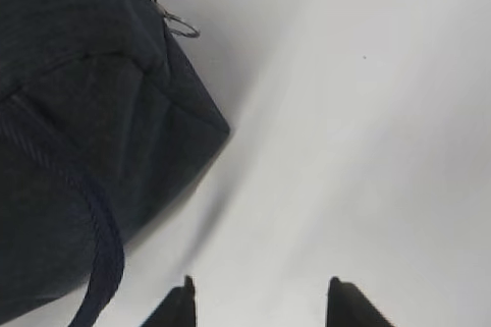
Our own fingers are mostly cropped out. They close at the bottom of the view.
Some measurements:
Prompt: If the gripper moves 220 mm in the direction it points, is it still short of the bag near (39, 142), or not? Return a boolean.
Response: false

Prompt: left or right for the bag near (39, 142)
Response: left

